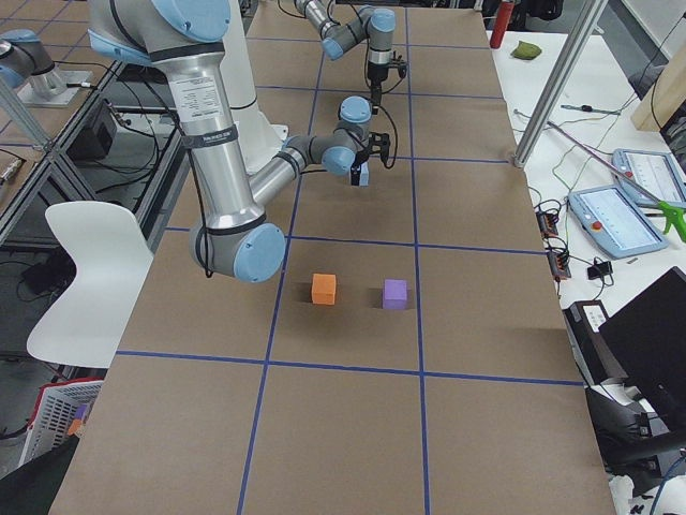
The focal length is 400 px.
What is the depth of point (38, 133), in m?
1.49
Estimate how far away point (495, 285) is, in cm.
115.2
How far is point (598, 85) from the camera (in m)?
1.91
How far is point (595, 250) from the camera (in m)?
1.35
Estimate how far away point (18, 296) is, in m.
1.94
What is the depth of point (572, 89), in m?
1.89
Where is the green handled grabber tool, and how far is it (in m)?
(675, 214), 1.321 m
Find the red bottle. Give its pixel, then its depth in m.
(504, 15), 1.970 m
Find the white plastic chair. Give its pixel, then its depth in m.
(108, 245), 1.535 m
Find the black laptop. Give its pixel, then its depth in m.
(646, 339), 0.874 m
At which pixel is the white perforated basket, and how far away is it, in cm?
(57, 403), 163.1 cm
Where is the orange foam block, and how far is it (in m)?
(324, 287), 1.071 m
